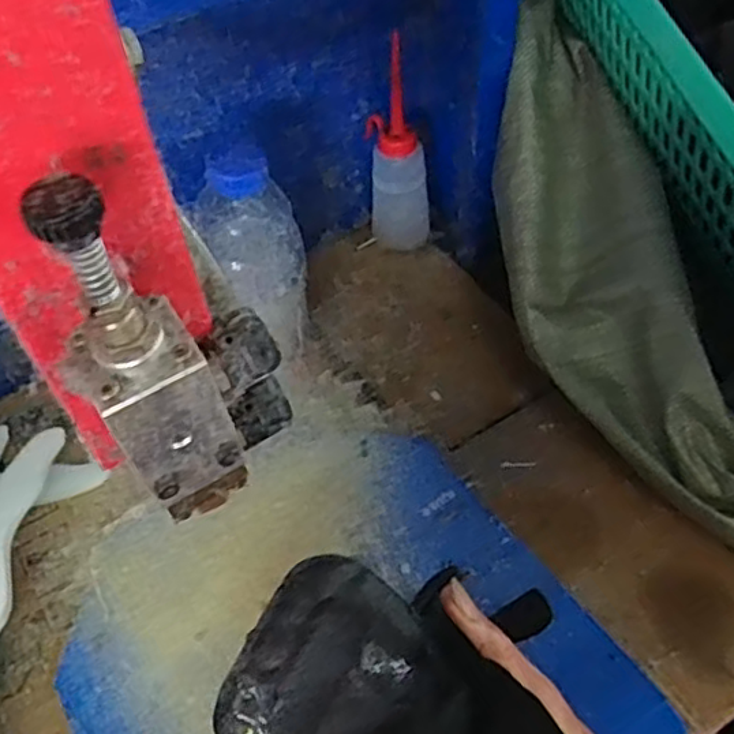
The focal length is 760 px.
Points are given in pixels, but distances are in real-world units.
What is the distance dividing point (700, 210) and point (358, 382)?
27.7cm

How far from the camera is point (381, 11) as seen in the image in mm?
576

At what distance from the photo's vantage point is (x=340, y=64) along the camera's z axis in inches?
23.34

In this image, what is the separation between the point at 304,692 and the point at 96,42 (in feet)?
0.91

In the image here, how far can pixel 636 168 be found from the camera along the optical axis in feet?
1.69

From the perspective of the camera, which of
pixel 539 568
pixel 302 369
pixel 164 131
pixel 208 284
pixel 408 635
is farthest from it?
pixel 302 369

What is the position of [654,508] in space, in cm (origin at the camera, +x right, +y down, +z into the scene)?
(19.7, 9.7, 52.3)

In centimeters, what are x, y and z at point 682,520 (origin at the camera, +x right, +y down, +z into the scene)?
(21.1, 10.3, 50.9)

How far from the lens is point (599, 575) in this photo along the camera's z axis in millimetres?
507

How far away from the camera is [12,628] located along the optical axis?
500 millimetres

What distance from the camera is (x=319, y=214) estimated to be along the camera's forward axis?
2.246 ft

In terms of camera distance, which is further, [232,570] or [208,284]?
[232,570]

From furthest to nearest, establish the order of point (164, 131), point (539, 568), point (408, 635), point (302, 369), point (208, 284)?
point (302, 369) > point (164, 131) > point (539, 568) > point (408, 635) > point (208, 284)

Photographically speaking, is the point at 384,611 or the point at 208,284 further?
the point at 384,611

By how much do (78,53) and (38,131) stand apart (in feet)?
0.07

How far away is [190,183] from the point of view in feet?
1.90

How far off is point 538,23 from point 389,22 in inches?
4.55

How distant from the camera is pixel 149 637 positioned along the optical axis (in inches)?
19.11

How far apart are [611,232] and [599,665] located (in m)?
0.28

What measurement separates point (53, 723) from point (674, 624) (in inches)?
15.39

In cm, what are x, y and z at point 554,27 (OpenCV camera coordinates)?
(13.7, -24.8, 55.8)

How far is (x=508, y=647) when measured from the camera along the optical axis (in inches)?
12.75
